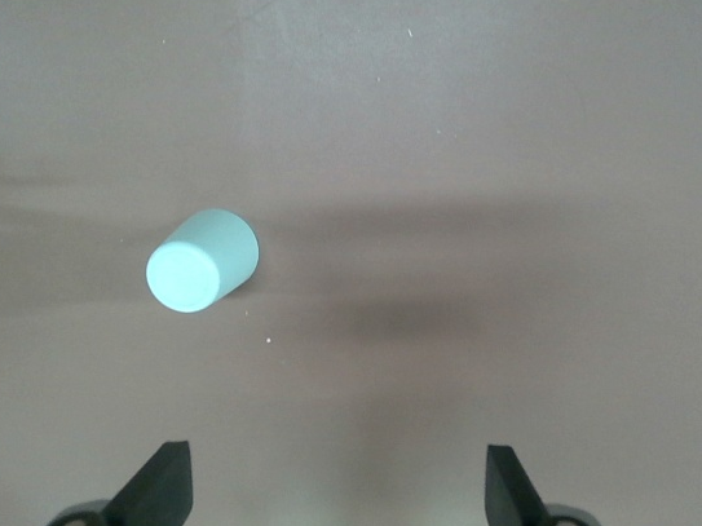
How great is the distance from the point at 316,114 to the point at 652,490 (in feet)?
1.687

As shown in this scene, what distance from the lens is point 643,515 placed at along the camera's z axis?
20.38 inches

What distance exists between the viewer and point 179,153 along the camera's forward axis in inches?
17.22

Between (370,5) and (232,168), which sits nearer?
(370,5)

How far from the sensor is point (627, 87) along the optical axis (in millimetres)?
396

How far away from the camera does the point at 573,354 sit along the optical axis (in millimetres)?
468

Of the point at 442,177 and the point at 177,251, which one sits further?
the point at 442,177

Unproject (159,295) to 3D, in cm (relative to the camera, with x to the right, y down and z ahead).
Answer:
(-14.4, 2.5, 38.4)

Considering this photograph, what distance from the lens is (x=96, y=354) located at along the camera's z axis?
19.73 inches

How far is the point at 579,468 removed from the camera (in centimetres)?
50.6

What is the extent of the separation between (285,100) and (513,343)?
0.301 m

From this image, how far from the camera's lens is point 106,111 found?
43.1cm

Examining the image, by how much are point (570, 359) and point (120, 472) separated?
483mm

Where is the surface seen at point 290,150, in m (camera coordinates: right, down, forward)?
(-0.051, -0.095, 0.430)

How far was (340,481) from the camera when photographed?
0.528 metres

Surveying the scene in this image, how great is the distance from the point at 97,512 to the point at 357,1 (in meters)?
0.386

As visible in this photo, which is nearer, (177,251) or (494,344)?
(177,251)

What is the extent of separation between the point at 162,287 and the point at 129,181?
12.3 cm

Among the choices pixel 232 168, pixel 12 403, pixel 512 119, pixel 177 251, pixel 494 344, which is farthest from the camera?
pixel 12 403

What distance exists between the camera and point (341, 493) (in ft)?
1.747

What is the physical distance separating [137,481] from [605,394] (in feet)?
1.547

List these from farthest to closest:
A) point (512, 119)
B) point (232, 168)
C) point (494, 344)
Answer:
point (494, 344) → point (232, 168) → point (512, 119)

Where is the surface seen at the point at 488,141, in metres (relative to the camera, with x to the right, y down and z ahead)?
(0.115, -0.102, 0.416)
